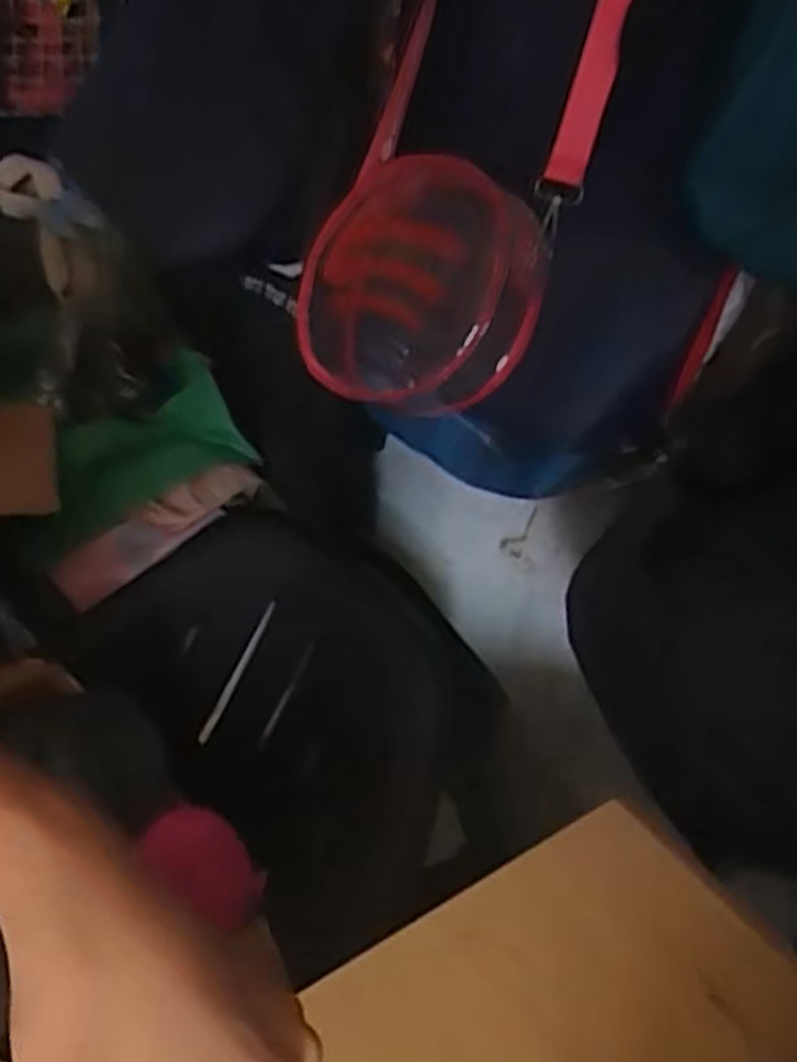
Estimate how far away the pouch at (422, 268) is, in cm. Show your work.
Edges: (422, 154), (422, 414)
Real size ≈ 21.8 cm
Size in pixels = 414 - 154 = 260 px
Focal length ≈ 960 px
Depth = focal length * real size / size in pixels = 960 * 21.8 / 260 = 80.5 cm
